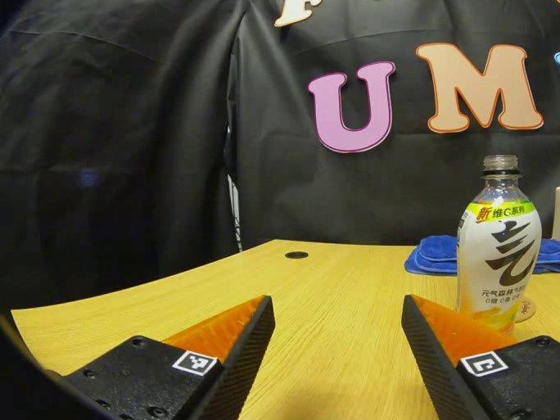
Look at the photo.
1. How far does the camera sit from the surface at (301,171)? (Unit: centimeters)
I'd say 87.8 centimeters.
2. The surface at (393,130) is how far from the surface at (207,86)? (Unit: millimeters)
roughly 704 millimeters
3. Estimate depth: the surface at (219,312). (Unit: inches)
Roughly 13.9 inches from the viewpoint.
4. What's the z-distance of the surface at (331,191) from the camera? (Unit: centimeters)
The camera is 84.0 centimeters from the surface at (331,191).
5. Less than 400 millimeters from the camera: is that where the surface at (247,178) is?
no
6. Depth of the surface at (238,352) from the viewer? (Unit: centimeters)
Roughly 9.3 centimeters.
